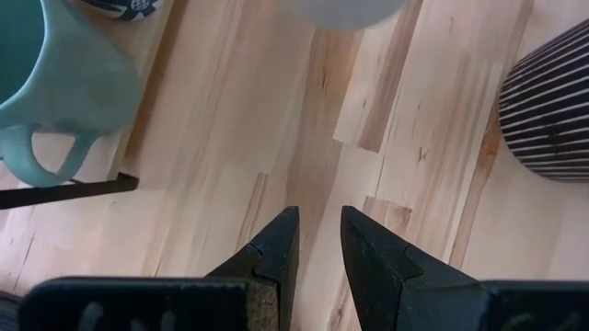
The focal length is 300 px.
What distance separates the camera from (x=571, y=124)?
0.20 meters

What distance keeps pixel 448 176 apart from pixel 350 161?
9.1 cm

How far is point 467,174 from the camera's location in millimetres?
270

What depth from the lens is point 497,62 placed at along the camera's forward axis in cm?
27.4

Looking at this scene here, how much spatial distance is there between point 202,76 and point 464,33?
0.809ft

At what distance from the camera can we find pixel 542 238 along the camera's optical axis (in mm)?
267

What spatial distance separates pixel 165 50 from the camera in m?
0.28

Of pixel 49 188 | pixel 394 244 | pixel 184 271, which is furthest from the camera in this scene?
pixel 184 271

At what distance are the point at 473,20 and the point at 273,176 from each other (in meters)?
0.24

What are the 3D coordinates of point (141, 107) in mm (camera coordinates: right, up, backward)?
(-144, 57, -276)

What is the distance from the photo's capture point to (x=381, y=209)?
27.0cm

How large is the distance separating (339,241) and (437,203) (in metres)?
0.10

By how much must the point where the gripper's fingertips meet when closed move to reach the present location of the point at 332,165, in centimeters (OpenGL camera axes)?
(2.3, 2.1, -16.2)

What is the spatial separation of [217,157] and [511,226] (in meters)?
0.27

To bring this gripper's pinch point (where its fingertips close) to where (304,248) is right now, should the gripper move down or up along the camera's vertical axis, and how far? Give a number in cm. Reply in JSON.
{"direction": "down", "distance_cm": 5.4}

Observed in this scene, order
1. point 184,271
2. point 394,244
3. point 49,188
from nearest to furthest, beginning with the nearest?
point 394,244 → point 49,188 → point 184,271

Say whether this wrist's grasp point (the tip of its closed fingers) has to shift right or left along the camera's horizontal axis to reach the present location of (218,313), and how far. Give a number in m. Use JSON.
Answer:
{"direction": "left", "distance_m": 0.019}

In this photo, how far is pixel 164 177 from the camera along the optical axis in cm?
27.3

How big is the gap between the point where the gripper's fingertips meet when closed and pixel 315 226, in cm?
16.4

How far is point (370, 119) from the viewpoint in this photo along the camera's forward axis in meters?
0.27

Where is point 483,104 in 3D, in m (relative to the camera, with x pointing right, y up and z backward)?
(0.172, 0.059, -0.272)

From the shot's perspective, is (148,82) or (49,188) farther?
(148,82)

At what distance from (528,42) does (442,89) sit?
9.3 cm

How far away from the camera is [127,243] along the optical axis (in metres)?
0.27

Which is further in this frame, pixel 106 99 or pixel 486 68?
pixel 486 68

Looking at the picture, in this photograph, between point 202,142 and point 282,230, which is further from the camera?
point 202,142

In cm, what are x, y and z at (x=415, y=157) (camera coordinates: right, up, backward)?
(10.9, 1.0, -27.1)
